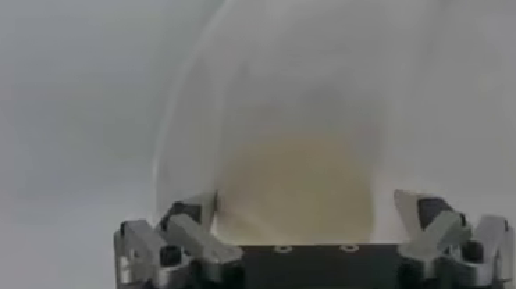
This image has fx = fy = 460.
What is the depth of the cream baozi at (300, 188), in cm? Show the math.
Actual size ≈ 8.1 cm
Edges: (219, 188), (370, 188)
Apparent size = 370 − 219 = 151 px
Depth = focal length × actual size / apparent size = 460 × 8.1 / 151 = 24.7 cm
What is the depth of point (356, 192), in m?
0.243
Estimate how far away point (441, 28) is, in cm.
23.4
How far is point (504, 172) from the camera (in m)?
0.243
